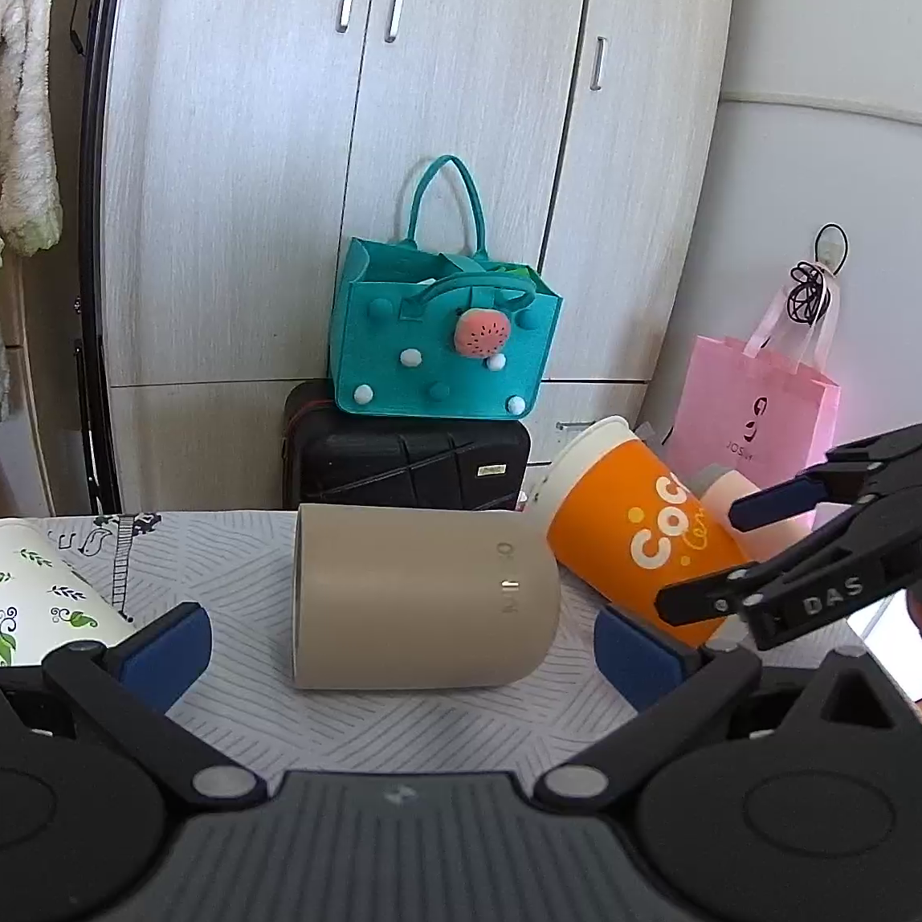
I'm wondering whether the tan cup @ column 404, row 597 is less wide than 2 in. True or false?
false

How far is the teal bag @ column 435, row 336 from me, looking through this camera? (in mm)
approx. 765 mm

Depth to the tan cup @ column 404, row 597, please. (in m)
approx. 0.213 m

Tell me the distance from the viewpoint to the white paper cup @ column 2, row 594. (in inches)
approx. 7.1 in

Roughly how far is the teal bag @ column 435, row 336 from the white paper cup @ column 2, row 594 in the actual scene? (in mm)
approx. 654 mm

